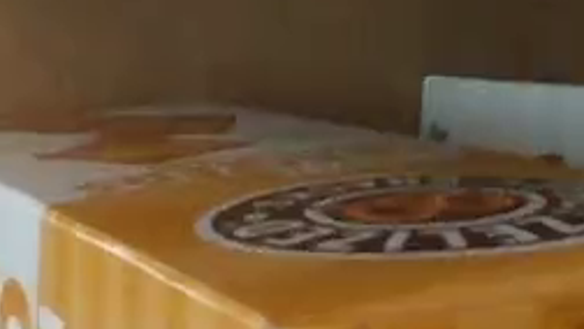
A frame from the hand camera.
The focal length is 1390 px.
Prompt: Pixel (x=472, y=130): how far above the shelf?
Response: It's 2.6 centimeters up.

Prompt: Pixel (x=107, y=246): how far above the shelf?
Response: Its height is 16.4 centimeters.

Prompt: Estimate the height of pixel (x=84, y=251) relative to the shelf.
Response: Its height is 15.5 centimeters.

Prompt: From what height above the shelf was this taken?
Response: It's 32.3 centimeters up.

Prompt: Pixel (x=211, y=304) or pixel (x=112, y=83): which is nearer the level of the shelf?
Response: It's pixel (x=112, y=83).

